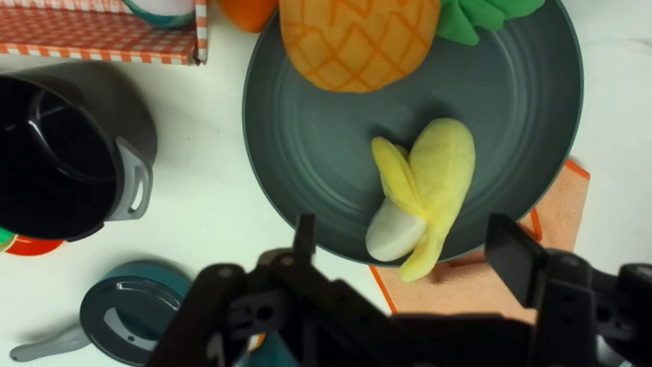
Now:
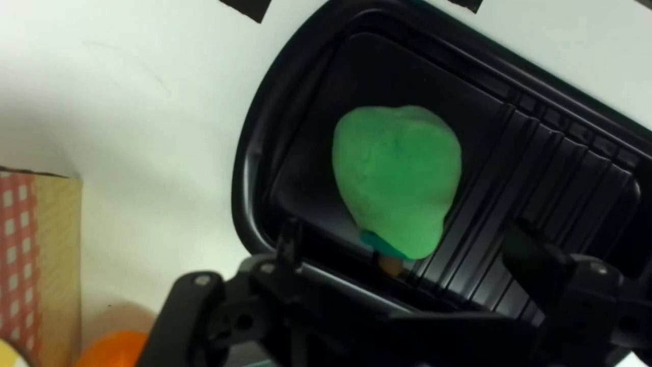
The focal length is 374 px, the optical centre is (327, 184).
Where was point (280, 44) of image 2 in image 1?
out of view
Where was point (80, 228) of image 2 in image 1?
out of view
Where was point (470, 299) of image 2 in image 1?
out of view
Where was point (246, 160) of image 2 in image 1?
out of view
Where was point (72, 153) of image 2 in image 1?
out of view
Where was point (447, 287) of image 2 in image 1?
out of view
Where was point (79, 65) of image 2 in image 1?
out of view
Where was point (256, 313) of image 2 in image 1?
on the gripper
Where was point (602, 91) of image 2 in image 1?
out of view
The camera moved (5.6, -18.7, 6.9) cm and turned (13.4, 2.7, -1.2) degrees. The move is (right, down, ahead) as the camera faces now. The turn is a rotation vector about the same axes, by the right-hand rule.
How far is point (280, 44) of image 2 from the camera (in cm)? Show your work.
Same point in image 1: out of view, so can't triangulate
Depth ≈ 20.9 cm
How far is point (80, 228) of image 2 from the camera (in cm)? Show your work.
Same point in image 1: out of view, so can't triangulate
Depth ≈ 21.7 cm
